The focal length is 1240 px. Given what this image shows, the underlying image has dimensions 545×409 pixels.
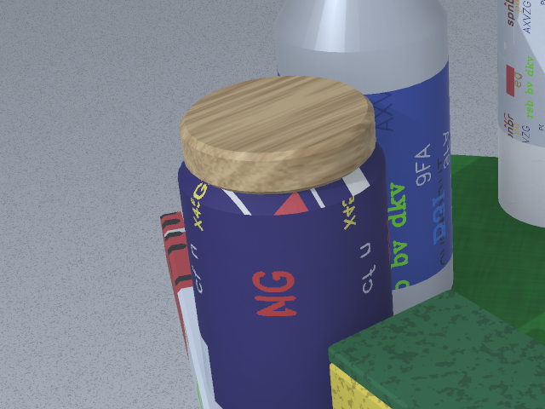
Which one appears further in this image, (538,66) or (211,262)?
(538,66)

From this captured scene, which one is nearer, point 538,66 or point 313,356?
point 313,356

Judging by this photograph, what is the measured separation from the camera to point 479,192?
59.0 cm

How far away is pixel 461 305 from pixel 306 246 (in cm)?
6.7

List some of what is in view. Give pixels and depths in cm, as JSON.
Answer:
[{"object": "jar", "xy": [283, 234], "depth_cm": 40.0}]

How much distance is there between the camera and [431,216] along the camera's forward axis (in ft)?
1.600

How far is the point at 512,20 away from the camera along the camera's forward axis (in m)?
0.522

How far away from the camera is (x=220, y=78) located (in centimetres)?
242.5

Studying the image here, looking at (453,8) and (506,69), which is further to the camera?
(453,8)

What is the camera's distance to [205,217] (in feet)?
1.341

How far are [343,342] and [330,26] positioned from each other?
0.115 m

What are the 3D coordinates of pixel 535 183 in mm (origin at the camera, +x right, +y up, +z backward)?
(116, 9, -548)

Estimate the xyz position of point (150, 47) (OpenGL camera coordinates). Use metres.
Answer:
(-0.258, 0.331, -2.612)

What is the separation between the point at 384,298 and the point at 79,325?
1.304 meters

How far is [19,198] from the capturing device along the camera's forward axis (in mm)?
2050

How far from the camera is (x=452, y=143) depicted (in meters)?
2.083

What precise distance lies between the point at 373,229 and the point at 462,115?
1.794 meters

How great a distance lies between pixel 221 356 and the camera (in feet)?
1.432
